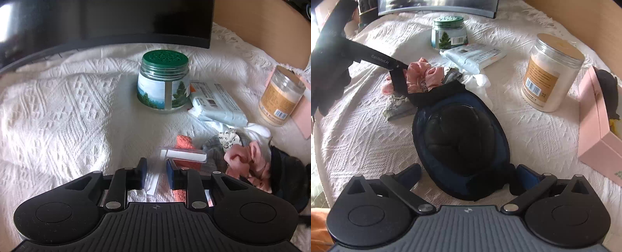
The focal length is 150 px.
the dark monitor seen at x=116, y=19 z distance from camera: 19.7 centimeters.
closest to lens, the point at x=229, y=46 or the pink scrunchie seen at x=246, y=160: The pink scrunchie seen at x=246, y=160.
camera-to-point at x=46, y=72 distance: 23.9 centimeters.
the white textured bedspread seen at x=58, y=116 camera depth: 16.9 centimeters.
